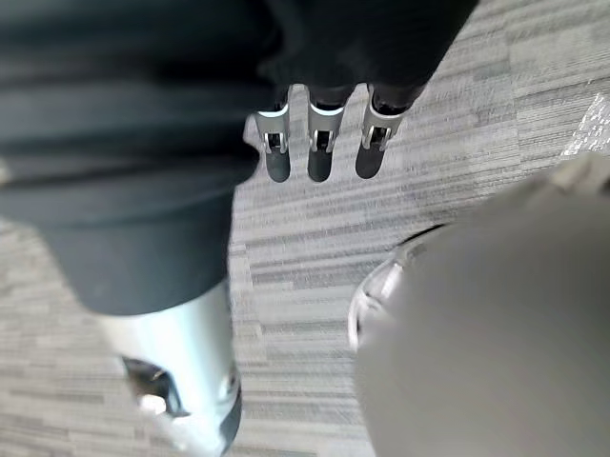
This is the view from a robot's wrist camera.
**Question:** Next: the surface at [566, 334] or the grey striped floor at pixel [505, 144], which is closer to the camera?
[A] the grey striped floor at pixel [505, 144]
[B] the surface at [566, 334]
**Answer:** [B]

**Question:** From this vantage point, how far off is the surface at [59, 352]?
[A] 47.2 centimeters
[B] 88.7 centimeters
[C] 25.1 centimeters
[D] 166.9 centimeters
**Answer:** [B]

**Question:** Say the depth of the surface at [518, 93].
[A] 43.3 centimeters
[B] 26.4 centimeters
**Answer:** [A]

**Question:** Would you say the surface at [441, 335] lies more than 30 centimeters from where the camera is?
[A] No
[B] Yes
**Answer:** [A]

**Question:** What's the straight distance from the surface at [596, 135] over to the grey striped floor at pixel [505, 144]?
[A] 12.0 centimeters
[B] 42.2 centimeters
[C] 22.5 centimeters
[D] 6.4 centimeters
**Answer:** [A]

